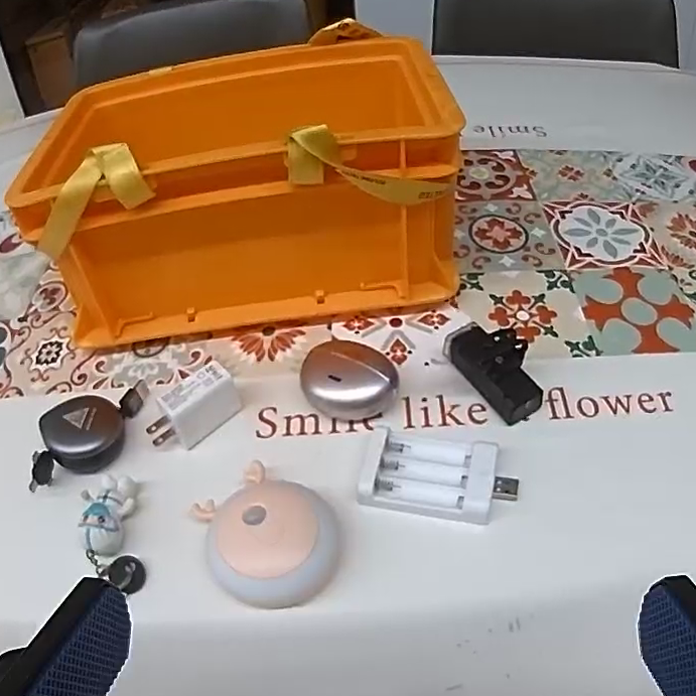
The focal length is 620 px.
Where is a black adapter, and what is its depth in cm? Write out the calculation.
Pixel: (489, 360)
Edges: (475, 388), (526, 343)
Size in pixels = √((526 - 475)² + (388 - 343)²) = 68 px
True size ≈ 4.2 cm
Distance from the camera = focal length × true size / size in pixels = 620 × 4.2 / 68 = 38.3 cm
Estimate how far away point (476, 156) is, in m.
0.59
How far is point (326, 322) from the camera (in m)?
0.45
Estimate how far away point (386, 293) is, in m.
0.44
